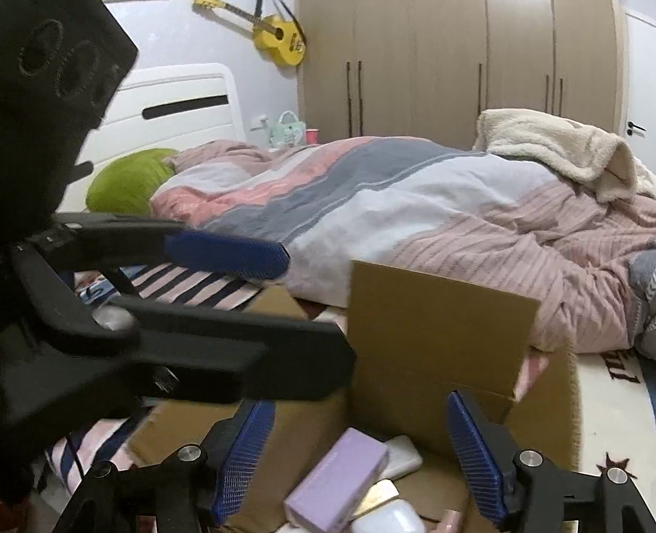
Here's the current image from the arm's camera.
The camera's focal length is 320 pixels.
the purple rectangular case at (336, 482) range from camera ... 20 cm
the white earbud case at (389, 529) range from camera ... 18 cm
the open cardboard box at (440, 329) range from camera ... 20 cm
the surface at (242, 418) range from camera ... 9 cm
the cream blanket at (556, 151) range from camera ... 54 cm
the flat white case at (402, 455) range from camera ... 23 cm
